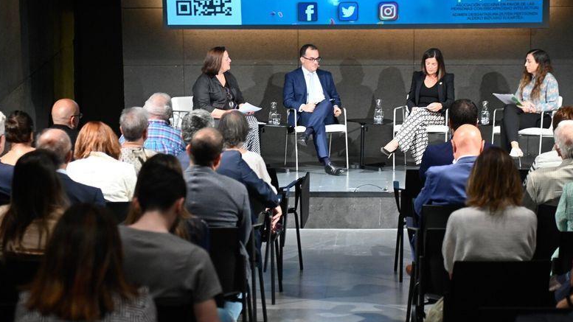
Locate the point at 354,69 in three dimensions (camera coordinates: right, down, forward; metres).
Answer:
(0.67, -0.90, 9.93)

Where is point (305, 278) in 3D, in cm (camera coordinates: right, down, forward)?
(13, 77, 663)

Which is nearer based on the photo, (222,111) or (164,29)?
(222,111)

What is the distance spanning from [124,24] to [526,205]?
18.5 feet

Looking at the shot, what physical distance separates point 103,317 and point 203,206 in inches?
79.6

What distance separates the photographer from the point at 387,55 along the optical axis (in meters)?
9.89

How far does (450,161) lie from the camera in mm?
6090

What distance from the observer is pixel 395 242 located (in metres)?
7.66

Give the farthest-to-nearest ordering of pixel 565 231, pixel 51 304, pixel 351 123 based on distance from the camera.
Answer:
pixel 351 123 > pixel 565 231 > pixel 51 304

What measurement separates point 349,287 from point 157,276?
3.47 meters

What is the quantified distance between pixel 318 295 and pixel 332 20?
4.04 meters

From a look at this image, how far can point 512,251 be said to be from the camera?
414 cm

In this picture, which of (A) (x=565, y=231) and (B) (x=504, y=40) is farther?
(B) (x=504, y=40)

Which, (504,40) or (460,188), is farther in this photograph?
(504,40)

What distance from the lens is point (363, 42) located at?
9.88m

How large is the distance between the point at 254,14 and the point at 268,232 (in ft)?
13.5

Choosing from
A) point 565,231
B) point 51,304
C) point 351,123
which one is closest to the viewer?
point 51,304

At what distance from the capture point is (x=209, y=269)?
9.93 feet

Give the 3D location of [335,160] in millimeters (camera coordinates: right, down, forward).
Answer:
(492, -7, 10016)

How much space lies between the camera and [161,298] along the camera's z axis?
120 inches

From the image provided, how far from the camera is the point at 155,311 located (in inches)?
109

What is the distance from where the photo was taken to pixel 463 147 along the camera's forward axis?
5263 millimetres

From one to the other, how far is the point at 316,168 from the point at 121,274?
6964 mm
